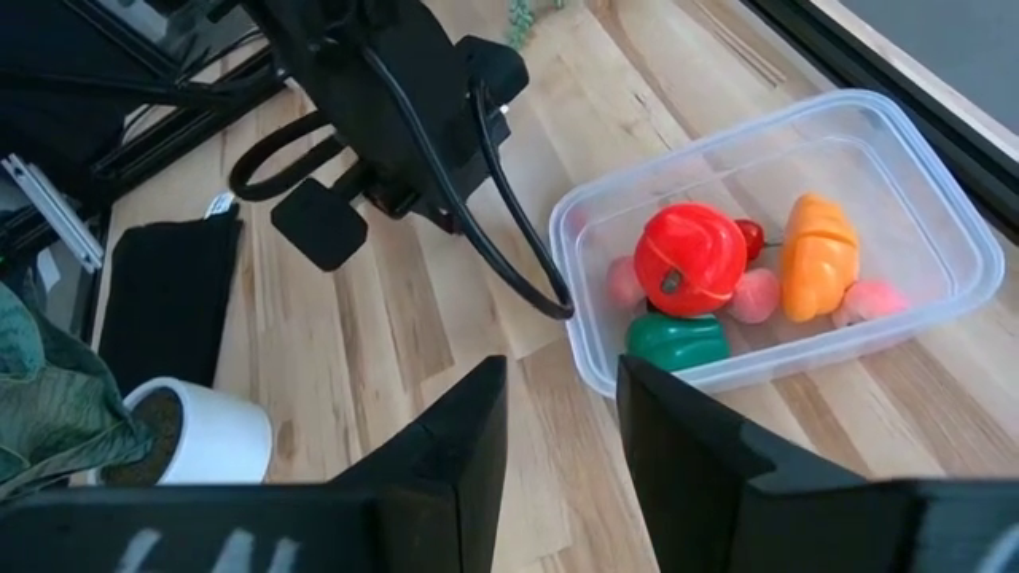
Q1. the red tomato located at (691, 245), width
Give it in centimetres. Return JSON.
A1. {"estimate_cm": 5.3}

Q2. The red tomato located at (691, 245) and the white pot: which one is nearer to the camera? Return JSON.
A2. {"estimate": "red tomato"}

